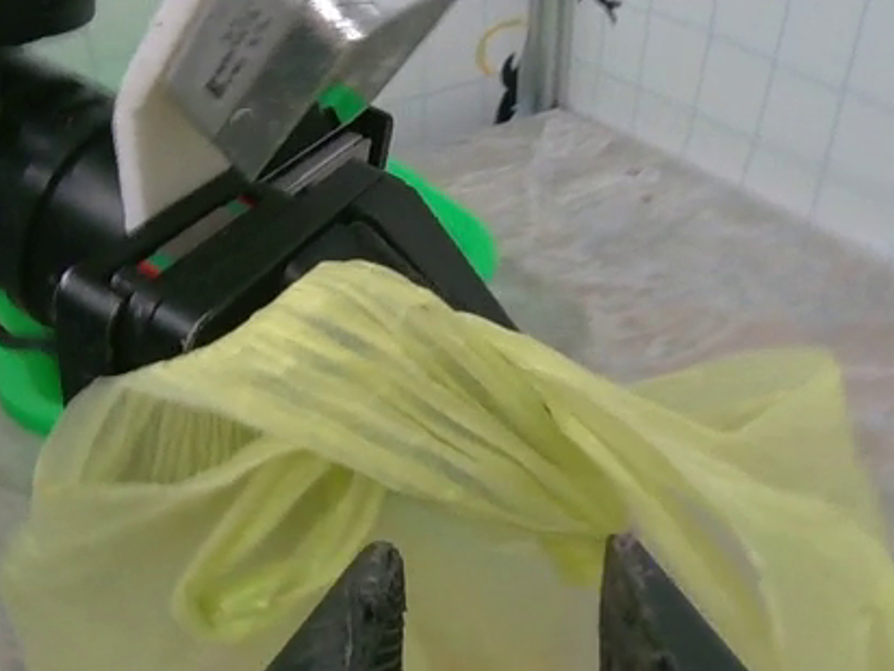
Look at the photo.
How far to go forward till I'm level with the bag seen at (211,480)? 1.5 inches
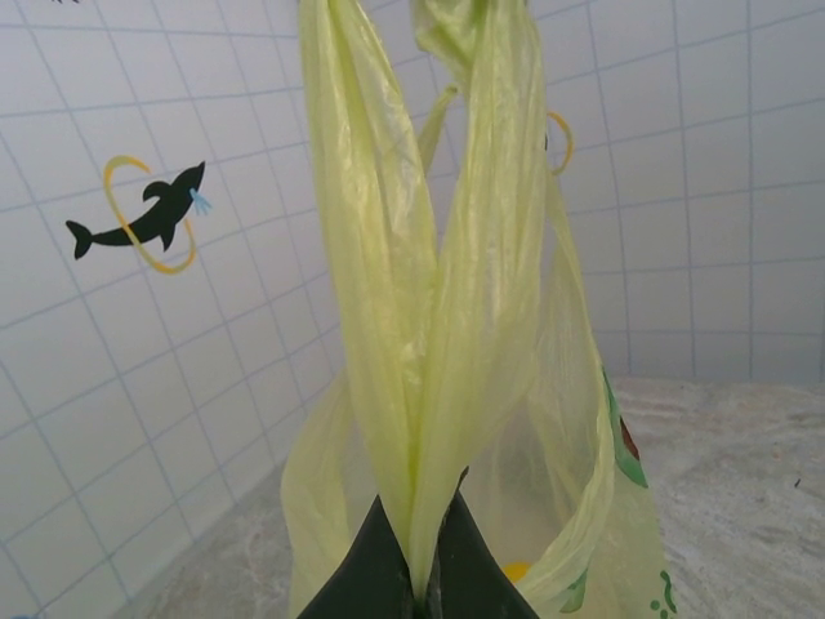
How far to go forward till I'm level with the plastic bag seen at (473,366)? 0.2 inches
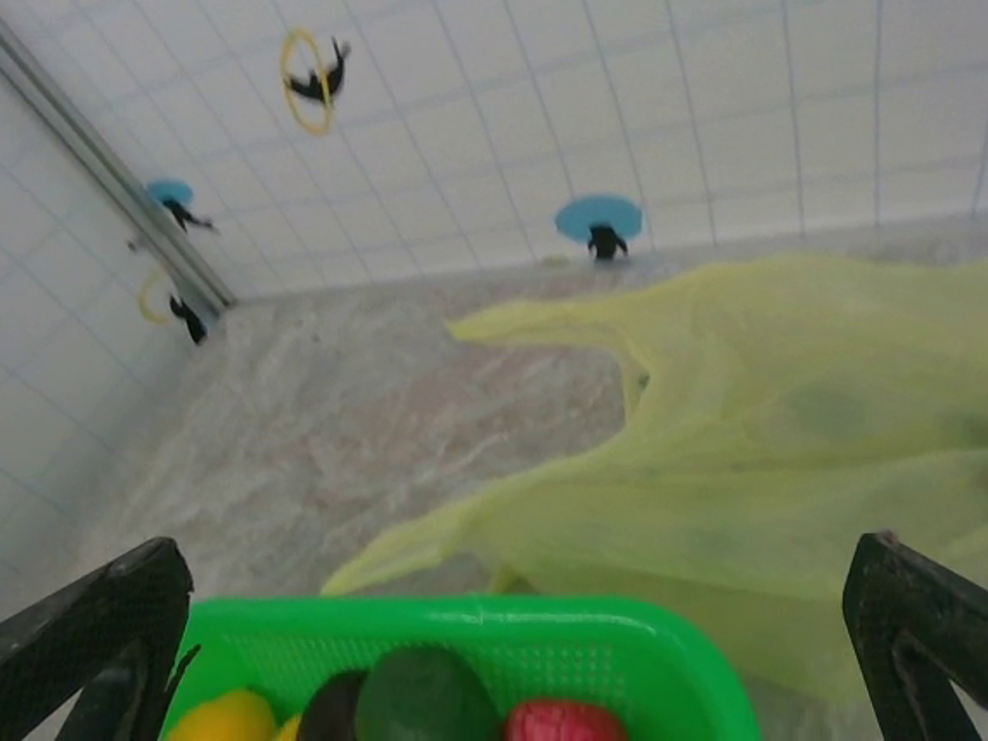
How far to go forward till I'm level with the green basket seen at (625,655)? 5.8 inches
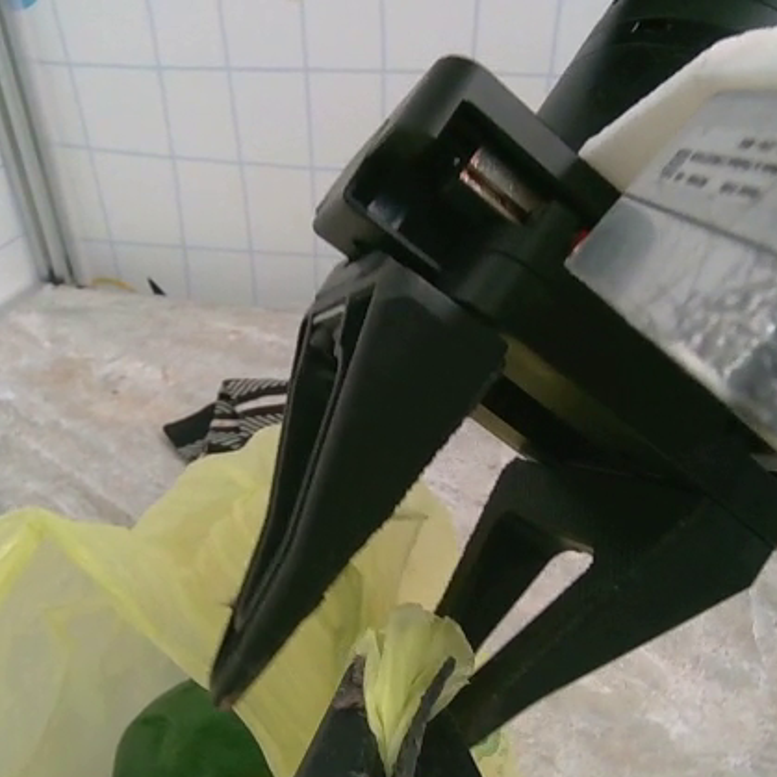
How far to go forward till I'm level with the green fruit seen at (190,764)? 4.6 inches
